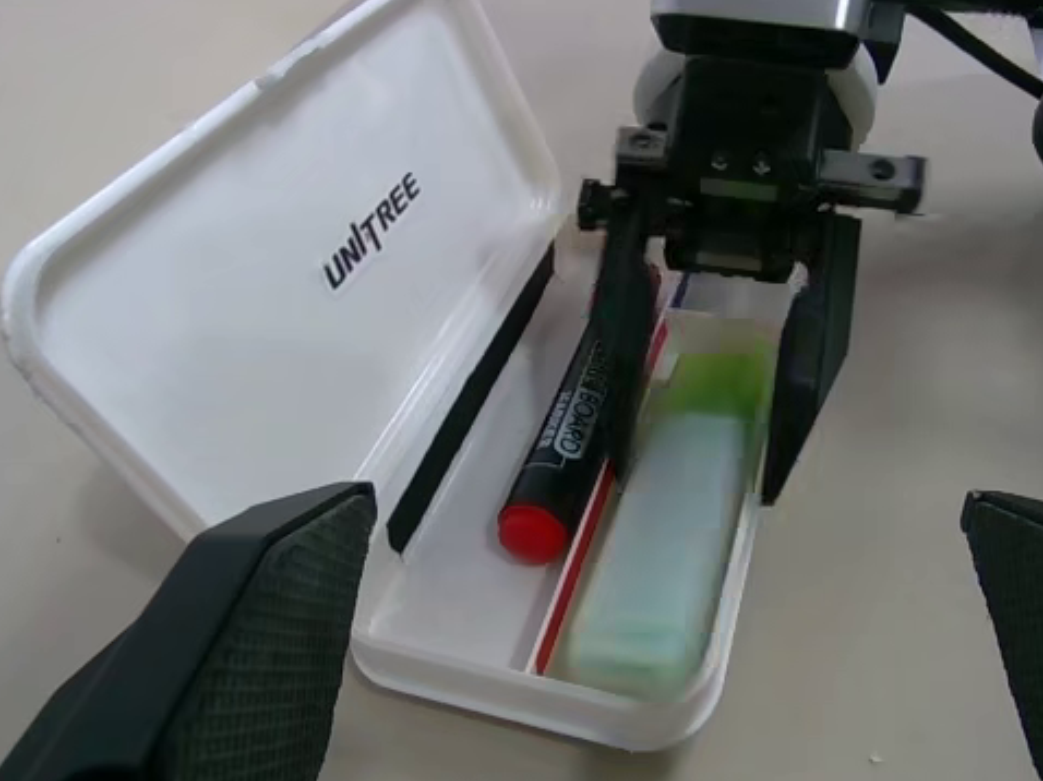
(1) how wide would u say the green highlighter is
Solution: 30 millimeters
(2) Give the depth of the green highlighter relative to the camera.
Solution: 187 millimeters
